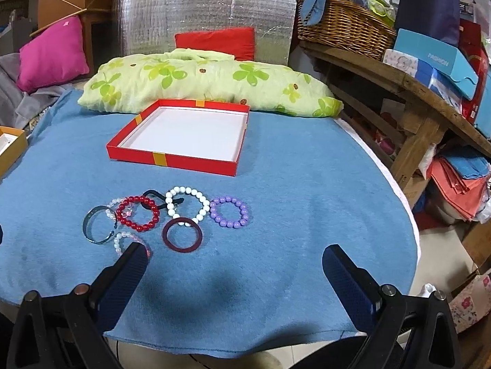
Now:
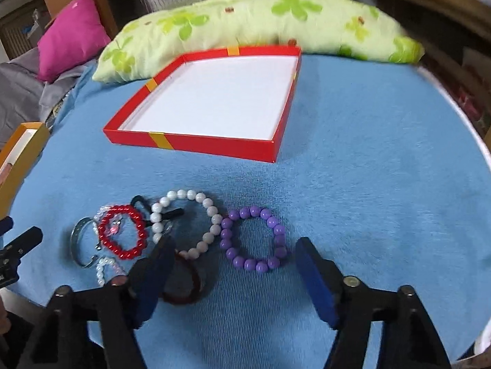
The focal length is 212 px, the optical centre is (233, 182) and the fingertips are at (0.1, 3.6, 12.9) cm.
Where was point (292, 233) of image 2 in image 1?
[249, 209]
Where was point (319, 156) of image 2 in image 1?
[259, 173]
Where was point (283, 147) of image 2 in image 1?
[238, 168]
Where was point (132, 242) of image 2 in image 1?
[144, 220]
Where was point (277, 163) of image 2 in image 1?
[235, 176]
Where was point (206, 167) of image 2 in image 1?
[193, 177]
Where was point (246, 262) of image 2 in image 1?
[227, 223]
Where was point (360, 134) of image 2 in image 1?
[284, 162]
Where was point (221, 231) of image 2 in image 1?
[210, 208]
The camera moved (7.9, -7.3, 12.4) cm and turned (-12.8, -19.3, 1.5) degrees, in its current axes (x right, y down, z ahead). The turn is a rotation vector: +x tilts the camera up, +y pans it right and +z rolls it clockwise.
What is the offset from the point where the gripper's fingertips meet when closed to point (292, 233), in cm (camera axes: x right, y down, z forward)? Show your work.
Same point in image 1: (249, 209)
Lens distortion: small
Corrected for the turn = (249, 209) rotated by (12.8, 19.3, -1.5) degrees = (326, 160)
Parallax in y = 160 - 233 = -73 px
Pixels from centre = 160 - 182 = -22 px
Depth = (focal length * move down - pixels from centre * move ahead) / parallax = (212 * (-7.3) - (-22) * 12.4) / (-73) = (-1547.6 - (-272.8)) / (-73) = -1274.8 / (-73) = 17.5 cm
Right of the camera ~ 5.1 cm
Down from the camera ~ 4.4 cm
Offset = (right, down, depth) - fingertips = (5.1, 4.4, 17.5) - (0.1, 3.6, 12.9) = (5.0, 0.8, 4.6) cm
Would the fingertips close on that exact spot? no
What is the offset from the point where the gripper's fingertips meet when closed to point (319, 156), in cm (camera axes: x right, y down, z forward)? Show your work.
Same point in image 1: (259, 173)
Lens distortion: small
Corrected for the turn = (259, 173) rotated by (12.8, 19.3, -1.5) degrees = (340, 118)
Parallax in y = 118 - 156 = -38 px
Pixels from centre = 118 - 182 = -64 px
Depth = (focal length * move down - pixels from centre * move ahead) / parallax = (212 * (-7.3) - (-64) * 12.4) / (-38) = (-1547.6 - (-793.6)) / (-38) = -754 / (-38) = 19.8 cm
Right of the camera ~ 8.6 cm
Down from the camera ~ -2.6 cm
Offset = (right, down, depth) - fingertips = (8.6, -2.6, 19.8) - (0.1, 3.6, 12.9) = (8.5, -6.2, 6.9) cm
Would the fingertips close on that exact spot? no
